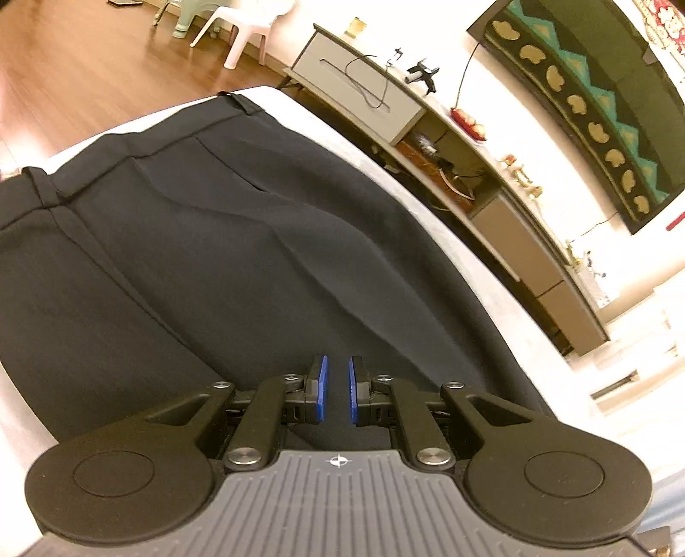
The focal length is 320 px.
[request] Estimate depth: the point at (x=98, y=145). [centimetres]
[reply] Roughly 17.2 cm from the viewpoint.
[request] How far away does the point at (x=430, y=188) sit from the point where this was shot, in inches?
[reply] Roughly 52.7 in from the viewpoint.
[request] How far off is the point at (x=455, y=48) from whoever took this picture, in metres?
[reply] Depth: 1.191 m.
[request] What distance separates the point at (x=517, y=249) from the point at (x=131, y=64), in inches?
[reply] 79.7 in
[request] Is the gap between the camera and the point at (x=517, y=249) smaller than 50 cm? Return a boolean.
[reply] false
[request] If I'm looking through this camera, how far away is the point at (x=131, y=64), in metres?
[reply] 0.952 m from the camera.
